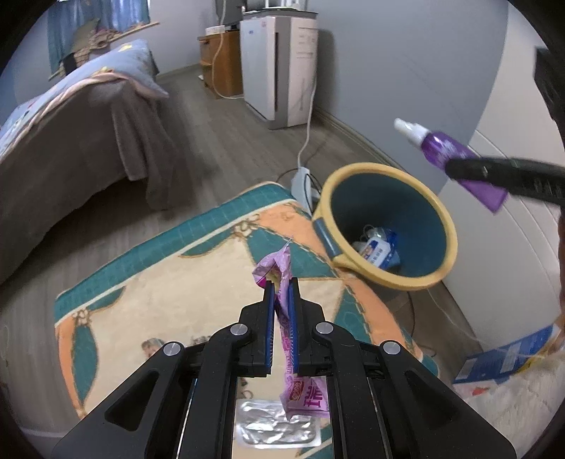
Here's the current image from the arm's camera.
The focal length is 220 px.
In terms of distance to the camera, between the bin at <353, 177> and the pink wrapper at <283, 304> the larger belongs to the bin.
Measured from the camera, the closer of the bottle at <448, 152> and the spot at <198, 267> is the bottle at <448, 152>.
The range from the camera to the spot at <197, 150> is 85.4 centimetres.
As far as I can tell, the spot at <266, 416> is 17.6 centimetres from the camera.
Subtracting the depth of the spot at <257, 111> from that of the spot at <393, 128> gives -35.1 centimetres.
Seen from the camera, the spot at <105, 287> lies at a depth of 24.9 centimetres.
